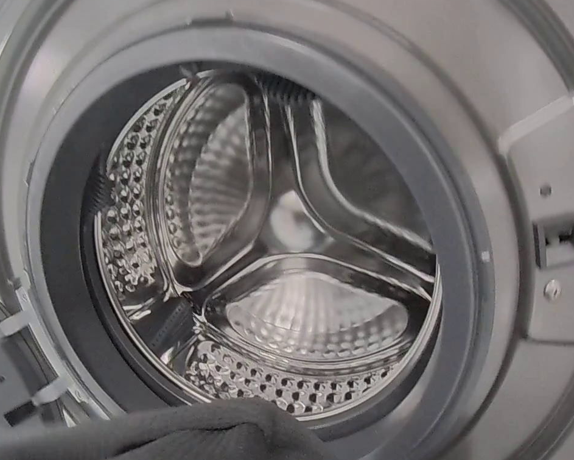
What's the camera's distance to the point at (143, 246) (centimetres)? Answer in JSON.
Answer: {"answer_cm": 48.7}
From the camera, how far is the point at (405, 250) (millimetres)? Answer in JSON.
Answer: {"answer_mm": 419}
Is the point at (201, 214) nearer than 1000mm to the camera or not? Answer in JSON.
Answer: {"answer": true}
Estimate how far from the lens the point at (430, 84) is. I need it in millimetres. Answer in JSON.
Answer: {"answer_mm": 122}
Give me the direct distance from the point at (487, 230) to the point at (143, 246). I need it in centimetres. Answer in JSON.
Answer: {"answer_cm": 48.2}
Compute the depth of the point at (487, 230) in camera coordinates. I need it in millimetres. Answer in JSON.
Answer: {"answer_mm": 123}
